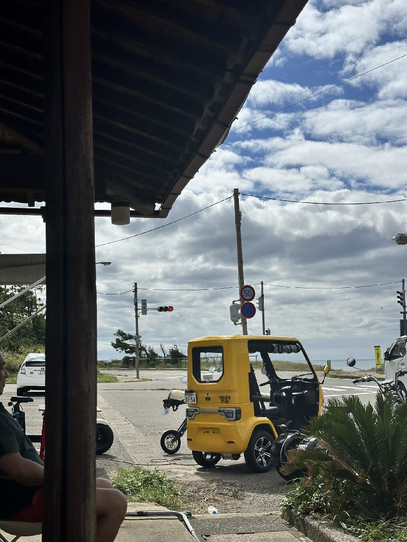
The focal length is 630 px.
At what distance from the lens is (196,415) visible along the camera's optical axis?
30.9 ft

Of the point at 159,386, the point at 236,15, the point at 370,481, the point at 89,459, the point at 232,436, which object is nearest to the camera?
the point at 89,459

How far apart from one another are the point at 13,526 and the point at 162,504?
3547mm

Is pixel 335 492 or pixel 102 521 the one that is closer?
pixel 102 521

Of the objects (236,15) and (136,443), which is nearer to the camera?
(236,15)

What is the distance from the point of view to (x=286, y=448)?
26.2 ft

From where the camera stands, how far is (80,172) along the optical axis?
9.46 ft

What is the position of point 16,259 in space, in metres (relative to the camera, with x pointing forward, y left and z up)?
(8.42, 2.51, 0.15)

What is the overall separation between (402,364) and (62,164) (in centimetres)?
1897

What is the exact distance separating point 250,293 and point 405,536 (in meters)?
14.5

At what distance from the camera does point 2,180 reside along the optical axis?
6.15m

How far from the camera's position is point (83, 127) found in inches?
115

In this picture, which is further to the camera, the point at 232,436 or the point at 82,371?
the point at 232,436

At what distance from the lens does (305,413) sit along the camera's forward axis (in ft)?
33.2

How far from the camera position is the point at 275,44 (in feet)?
12.0

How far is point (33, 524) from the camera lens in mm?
3193

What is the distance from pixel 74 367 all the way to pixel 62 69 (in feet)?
4.48

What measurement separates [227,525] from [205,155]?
341 cm

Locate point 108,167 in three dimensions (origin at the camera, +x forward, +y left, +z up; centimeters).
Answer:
(635, 96, 105)

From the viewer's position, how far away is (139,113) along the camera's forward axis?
16.4 feet

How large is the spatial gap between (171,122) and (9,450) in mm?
2910

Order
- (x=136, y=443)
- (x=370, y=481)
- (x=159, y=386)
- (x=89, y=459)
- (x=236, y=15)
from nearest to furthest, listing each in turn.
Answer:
(x=89, y=459)
(x=236, y=15)
(x=370, y=481)
(x=136, y=443)
(x=159, y=386)

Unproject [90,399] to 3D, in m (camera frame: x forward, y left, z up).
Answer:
(2.78, 0.50, -0.57)
